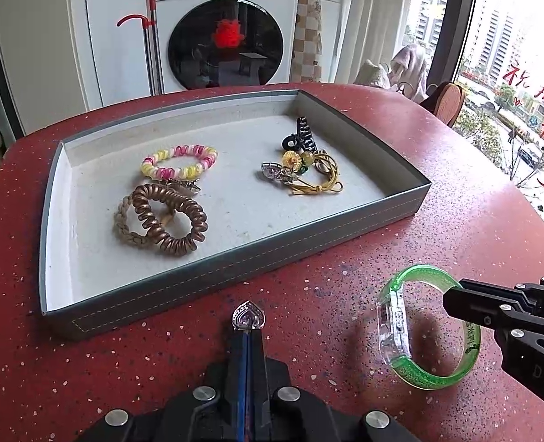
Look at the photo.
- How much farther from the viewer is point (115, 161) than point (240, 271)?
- The depth gap between point (240, 271) and the farther point (115, 161) is 9.2 cm.
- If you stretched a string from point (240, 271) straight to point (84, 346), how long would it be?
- The segment joining point (240, 271) and point (84, 346) has a length of 10.6 cm.
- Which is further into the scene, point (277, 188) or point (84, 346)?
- Between point (277, 188) and point (84, 346), the one lying at greater depth is point (277, 188).
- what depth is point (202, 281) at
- From the look of it, point (202, 281) is 14.7 cm from the camera.
